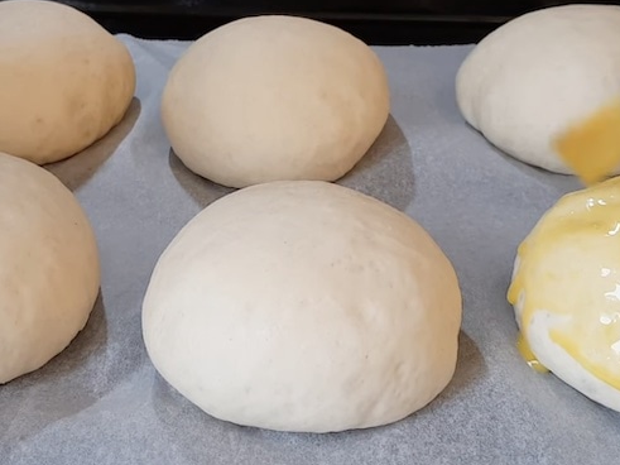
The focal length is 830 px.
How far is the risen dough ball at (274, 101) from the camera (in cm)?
34.5
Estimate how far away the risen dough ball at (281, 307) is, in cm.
25.5
